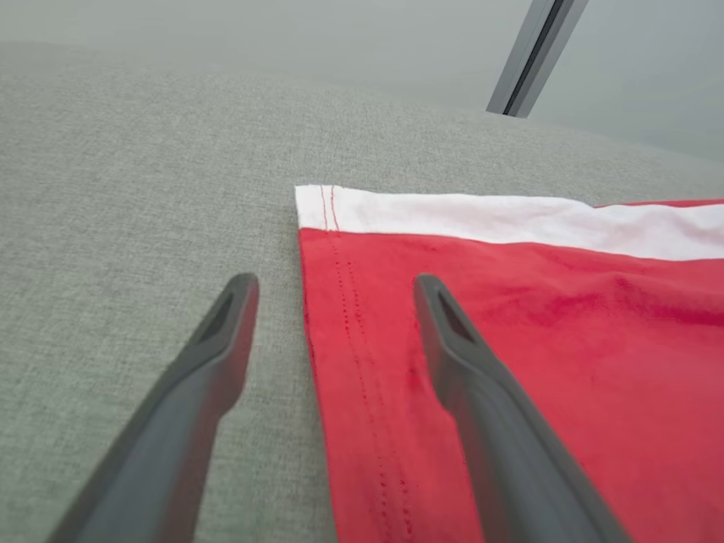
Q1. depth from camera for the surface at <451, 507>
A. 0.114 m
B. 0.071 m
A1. A

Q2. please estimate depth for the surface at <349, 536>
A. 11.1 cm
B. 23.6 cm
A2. A

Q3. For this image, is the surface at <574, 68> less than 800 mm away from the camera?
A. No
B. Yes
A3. B

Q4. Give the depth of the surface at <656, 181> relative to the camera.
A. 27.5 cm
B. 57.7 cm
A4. A

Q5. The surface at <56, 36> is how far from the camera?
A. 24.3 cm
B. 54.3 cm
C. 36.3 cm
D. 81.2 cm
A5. B

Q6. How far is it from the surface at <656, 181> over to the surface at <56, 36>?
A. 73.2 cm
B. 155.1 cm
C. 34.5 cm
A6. A

